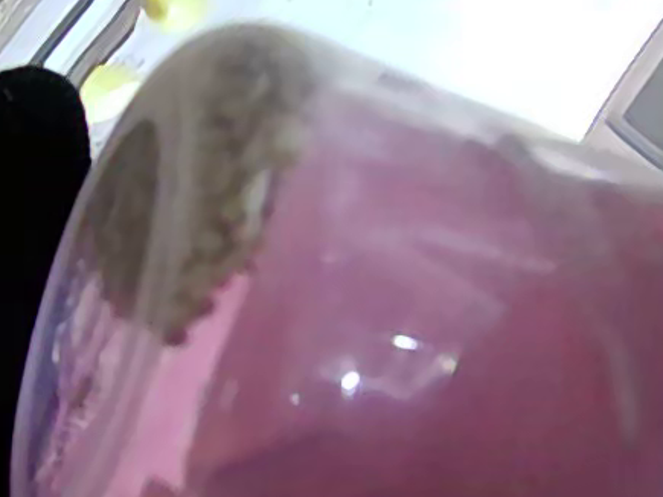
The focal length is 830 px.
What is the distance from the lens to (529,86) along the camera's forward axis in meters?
0.58

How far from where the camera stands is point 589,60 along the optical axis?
0.60m

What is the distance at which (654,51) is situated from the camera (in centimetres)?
61.6

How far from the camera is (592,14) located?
0.60 meters

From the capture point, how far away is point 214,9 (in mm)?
529

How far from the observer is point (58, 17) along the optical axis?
0.51m

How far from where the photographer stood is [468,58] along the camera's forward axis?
0.57 meters

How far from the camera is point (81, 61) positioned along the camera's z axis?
0.51 meters
